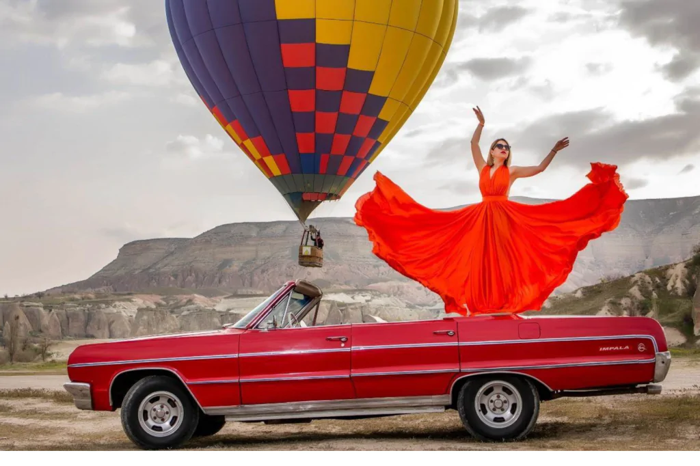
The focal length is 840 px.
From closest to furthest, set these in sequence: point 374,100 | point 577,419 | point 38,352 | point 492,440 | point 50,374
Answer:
point 492,440 → point 577,419 → point 374,100 → point 50,374 → point 38,352

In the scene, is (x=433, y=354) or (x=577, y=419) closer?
(x=433, y=354)

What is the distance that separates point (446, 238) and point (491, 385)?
7.69 ft

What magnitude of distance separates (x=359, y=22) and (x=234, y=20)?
2.78m

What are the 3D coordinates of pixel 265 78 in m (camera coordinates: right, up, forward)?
(-1.91, 3.48, 18.91)

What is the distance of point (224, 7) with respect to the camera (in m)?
18.4

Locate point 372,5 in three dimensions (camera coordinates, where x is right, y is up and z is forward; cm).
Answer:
(49, 488, 1792)

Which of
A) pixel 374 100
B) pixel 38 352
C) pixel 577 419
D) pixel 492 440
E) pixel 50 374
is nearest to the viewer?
pixel 492 440

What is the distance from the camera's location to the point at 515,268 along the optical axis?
934 cm

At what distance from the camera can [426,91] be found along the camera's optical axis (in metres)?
20.4

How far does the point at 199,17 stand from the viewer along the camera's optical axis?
62.4 feet

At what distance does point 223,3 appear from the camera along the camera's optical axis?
1841 cm

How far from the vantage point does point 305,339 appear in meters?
7.87

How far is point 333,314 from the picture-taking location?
7675 centimetres

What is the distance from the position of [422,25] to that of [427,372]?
40.8ft

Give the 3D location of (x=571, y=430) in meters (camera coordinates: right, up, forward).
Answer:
(2.26, -2.02, 8.57)

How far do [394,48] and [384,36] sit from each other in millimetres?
382

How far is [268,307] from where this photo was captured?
26.8ft

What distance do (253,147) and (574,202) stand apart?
39.8ft

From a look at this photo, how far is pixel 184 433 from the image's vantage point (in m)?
7.89

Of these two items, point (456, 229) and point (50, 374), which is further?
point (50, 374)

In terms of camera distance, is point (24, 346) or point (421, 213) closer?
point (421, 213)

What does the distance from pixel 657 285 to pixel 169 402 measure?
36868mm
